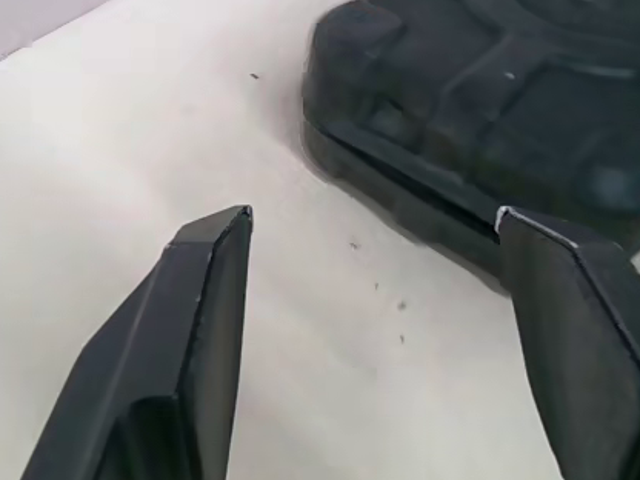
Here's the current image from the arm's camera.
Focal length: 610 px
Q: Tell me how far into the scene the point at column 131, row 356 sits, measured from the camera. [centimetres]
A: about 6.3 cm
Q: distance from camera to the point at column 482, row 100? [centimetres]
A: about 18.4 cm
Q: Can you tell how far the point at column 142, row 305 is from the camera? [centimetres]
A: about 6.9 cm
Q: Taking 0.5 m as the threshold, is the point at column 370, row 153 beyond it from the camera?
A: no
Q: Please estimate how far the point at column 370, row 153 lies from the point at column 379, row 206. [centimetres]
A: about 2.2 cm
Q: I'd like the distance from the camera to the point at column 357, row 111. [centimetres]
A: about 20.2 cm
